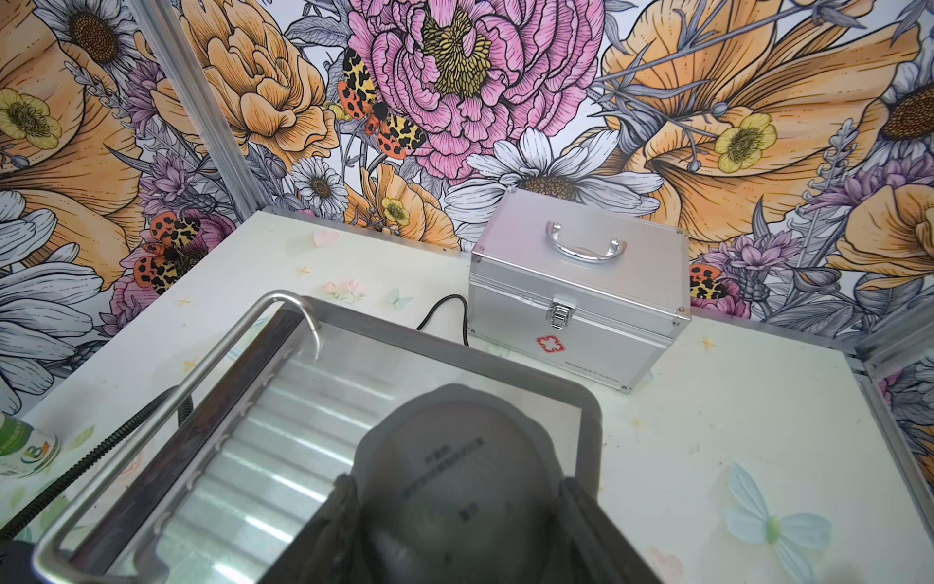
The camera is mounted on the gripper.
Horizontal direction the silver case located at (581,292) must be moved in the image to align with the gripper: left.
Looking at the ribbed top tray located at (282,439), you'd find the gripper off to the right in this shot.
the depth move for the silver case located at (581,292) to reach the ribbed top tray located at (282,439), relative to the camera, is closer
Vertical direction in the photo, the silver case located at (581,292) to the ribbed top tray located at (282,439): down.
